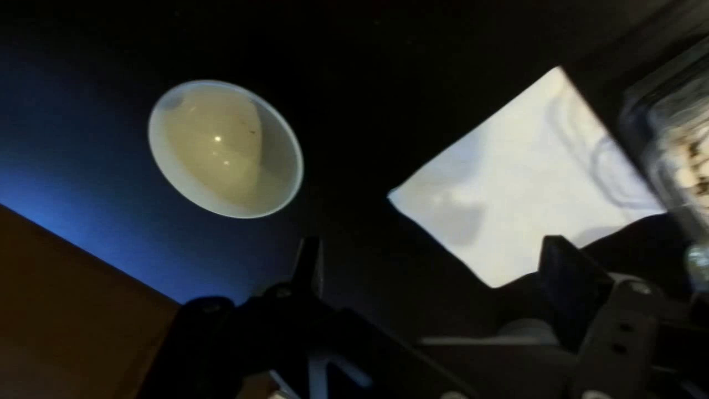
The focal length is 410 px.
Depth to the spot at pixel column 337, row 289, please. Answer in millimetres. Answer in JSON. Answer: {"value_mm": 475}
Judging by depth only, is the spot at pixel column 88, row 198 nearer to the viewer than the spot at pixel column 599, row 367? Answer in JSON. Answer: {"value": false}
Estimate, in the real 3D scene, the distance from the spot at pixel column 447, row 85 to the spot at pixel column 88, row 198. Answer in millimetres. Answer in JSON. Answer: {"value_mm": 393}
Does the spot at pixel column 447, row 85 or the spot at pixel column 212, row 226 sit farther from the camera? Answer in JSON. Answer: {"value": "spot at pixel column 212, row 226"}
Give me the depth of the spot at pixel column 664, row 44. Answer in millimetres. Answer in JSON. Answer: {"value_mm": 272}
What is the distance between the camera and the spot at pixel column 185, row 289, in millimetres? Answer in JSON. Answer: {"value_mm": 522}
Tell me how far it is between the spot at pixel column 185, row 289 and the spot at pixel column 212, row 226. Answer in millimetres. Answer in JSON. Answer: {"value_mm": 133}
